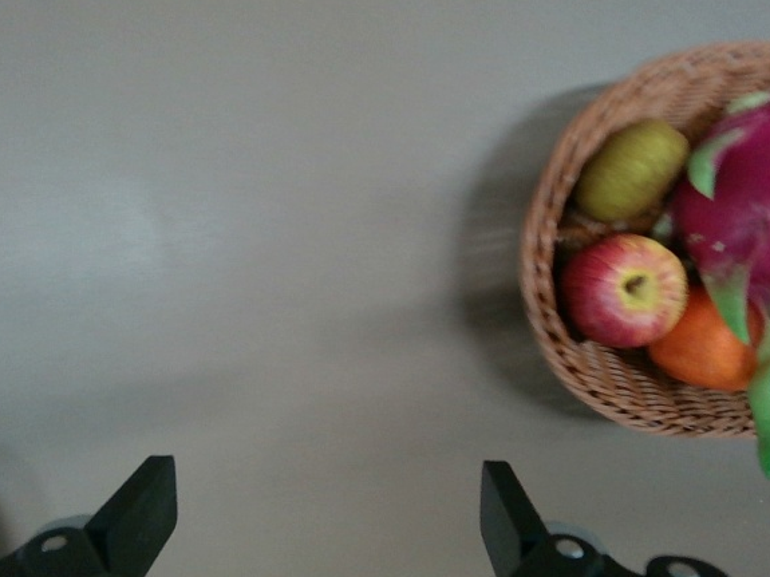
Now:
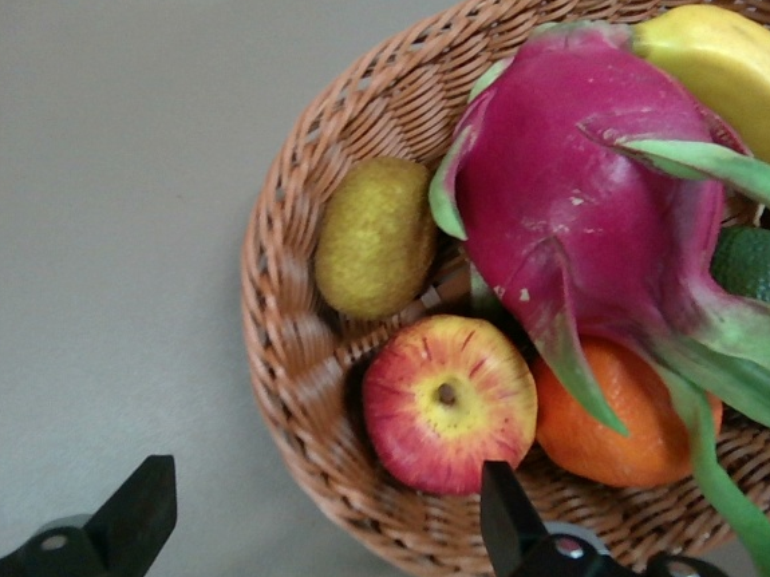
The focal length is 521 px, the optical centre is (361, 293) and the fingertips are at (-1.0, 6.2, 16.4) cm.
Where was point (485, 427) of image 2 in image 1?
[650, 311]
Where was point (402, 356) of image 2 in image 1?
[622, 249]
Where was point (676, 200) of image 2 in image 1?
out of view
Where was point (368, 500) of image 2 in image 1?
[558, 323]
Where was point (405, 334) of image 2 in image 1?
[624, 237]
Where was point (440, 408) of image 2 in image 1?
[623, 289]
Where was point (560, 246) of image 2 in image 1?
[765, 227]
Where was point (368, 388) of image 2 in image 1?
[588, 259]
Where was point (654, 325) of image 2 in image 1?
out of view
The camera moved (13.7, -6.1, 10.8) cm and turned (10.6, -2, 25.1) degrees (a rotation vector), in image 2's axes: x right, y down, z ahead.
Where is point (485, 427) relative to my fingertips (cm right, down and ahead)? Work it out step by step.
In image 1: (650, 311)
Lens distortion: small
Without the rotation = (650, 311) rotated by (-10.6, 2, -25.1) degrees = (675, 275)
Parallax in x = 675 - 485 = 190 px
Pixels from centre = 675 - 361 = 314 px
Depth = (focal length * move right - pixels from centre * move ahead) / parallax = (521 * 13.7 - 314 * 10.8) / 190 = (7137.7 - 3391.2) / 190 = 3746.5 / 190 = 19.7 cm
Right of the camera = (x - centre x) * depth / focal length = (485 - 361) * 19.7 / 521 = 4.7 cm
Down from the camera = (y - centre y) * depth / focal length = (427 - 293) * 19.7 / 521 = 5.1 cm
Offset = (right, down, depth) - fingertips = (4.7, 5.1, 19.7) - (-1.0, 6.2, 16.4) = (5.7, -1.1, 3.3) cm
Would the fingertips close on that exact spot? no
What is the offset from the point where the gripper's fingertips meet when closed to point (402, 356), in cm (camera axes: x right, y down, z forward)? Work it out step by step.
In image 1: (622, 249)
Lens distortion: small
Without the rotation = (622, 249) rotated by (-10.6, 2, -25.1) degrees = (617, 232)
Parallax in x = 617 - 402 = 215 px
Pixels from centre = 617 - 361 = 256 px
Depth = (focal length * move right - pixels from centre * move ahead) / parallax = (521 * 13.7 - 256 * 10.8) / 215 = (7137.7 - 2764.8) / 215 = 4372.9 / 215 = 20.3 cm
Right of the camera = (x - centre x) * depth / focal length = (402 - 361) * 20.3 / 521 = 1.6 cm
Down from the camera = (y - centre y) * depth / focal length = (356 - 293) * 20.3 / 521 = 2.5 cm
Offset = (right, down, depth) - fingertips = (1.6, 2.5, 20.3) - (-1.0, 6.2, 16.4) = (2.6, -3.7, 3.9) cm
Would the fingertips close on that exact spot? no
